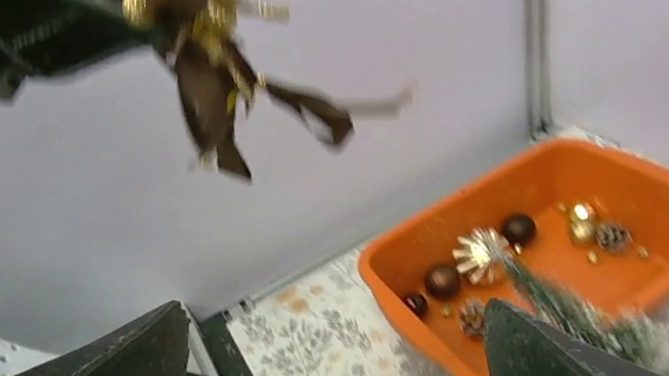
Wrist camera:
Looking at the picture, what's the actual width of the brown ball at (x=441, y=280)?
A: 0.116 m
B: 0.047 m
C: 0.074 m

B

